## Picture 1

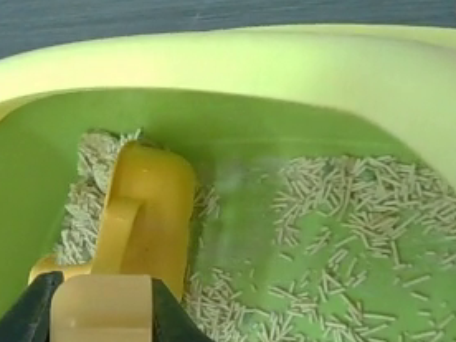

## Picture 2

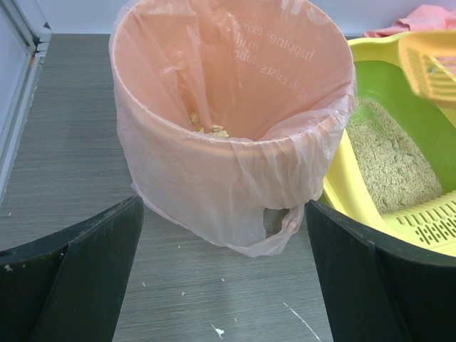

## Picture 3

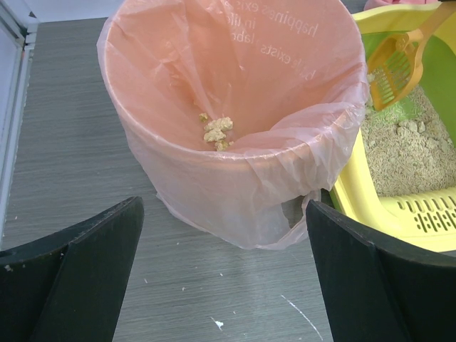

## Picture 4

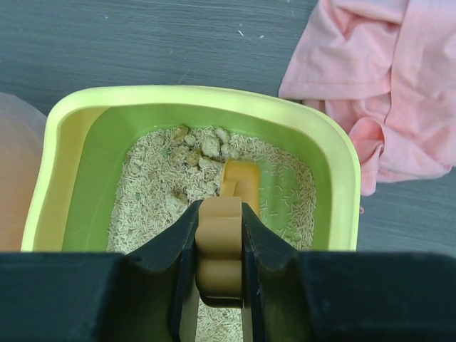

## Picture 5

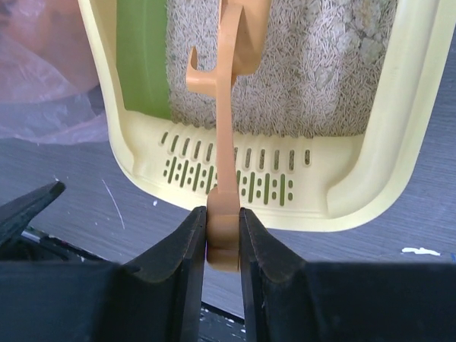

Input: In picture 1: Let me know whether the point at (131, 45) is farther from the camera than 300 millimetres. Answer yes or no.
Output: No
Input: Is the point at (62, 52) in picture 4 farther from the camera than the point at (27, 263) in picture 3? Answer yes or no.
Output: Yes
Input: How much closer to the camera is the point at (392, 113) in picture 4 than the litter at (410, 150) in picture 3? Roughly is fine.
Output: 165 millimetres
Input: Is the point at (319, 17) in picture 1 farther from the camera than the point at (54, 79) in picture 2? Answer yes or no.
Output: No
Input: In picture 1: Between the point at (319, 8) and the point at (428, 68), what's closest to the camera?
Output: The point at (428, 68)
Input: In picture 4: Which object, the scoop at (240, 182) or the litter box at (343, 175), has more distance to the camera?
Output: The scoop
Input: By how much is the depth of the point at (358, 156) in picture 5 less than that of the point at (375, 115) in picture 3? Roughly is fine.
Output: 294 millimetres
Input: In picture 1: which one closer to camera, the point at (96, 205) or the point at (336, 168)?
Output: The point at (336, 168)
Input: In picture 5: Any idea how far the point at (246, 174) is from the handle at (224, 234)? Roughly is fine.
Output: Approximately 120 millimetres
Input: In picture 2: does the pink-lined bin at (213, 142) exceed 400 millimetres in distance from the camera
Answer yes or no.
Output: No
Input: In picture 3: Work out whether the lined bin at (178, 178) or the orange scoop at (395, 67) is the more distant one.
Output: The orange scoop
